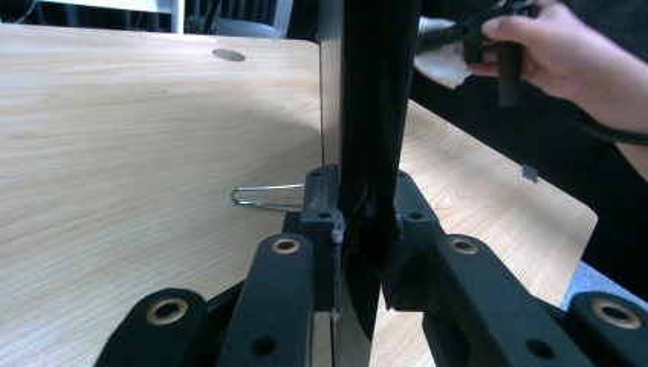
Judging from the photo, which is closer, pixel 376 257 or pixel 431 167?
pixel 376 257

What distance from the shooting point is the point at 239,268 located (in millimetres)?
214

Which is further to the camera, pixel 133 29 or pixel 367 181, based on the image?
pixel 133 29

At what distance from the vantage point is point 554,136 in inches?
42.79

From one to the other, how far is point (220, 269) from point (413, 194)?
0.517ft

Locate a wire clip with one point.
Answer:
[263,198]

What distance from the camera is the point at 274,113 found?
0.397m

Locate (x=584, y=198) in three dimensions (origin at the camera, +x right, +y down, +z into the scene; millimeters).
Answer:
(849, 44, 1073)

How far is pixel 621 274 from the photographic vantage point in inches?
42.59

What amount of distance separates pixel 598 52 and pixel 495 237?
19.9 cm

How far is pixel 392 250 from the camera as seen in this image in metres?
0.083

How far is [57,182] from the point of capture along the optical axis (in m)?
0.226

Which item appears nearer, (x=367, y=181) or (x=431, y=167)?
(x=367, y=181)

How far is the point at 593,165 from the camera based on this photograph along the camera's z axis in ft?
3.390

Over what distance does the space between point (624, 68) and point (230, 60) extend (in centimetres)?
46.3

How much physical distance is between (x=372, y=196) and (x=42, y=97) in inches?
13.81

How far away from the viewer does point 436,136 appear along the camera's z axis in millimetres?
482

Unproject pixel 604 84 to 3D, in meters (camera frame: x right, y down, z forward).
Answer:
(0.269, -0.095, 0.315)
